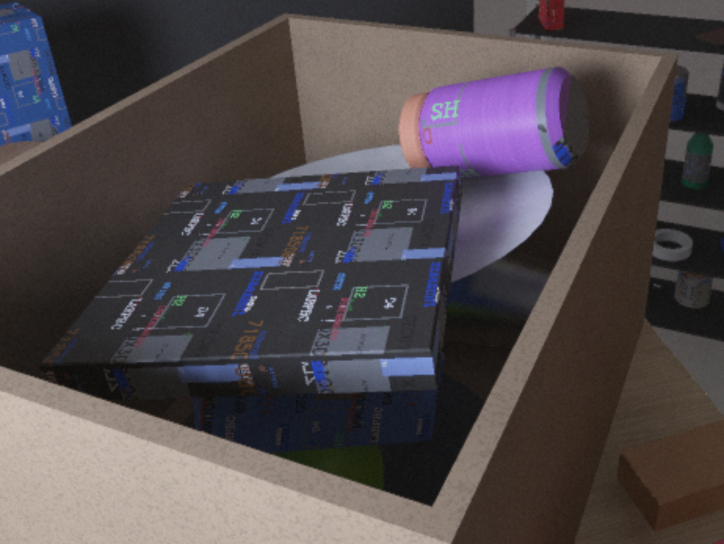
Query: Is the distance from the camera to the box at x=690, y=474 smaller than the distance from the camera to the spot at x=253, y=146?
Result: Yes.
Query: What is the true 3D distance from the jar at x=499, y=124 to the box at x=690, y=474? I need it in inches.
Result: 9.2
Query: What depth does the camera see the jar at x=499, y=124 at? I need it in inches.
Result: 18.4
Query: What's the distance between the spot at x=431, y=424 and the spot at x=596, y=467? I need it in inches.
Result: 5.4
Query: What distance separates the spot at x=268, y=331 from the camera? I need it in inches.
Result: 13.8
Query: Work out how far the spot at x=253, y=146 is from the spot at x=268, y=331. I need it in inches.
Result: 11.5
Query: does the spot at x=433, y=270 sit closer to the lens than the spot at x=431, y=424 does
Result: Yes.
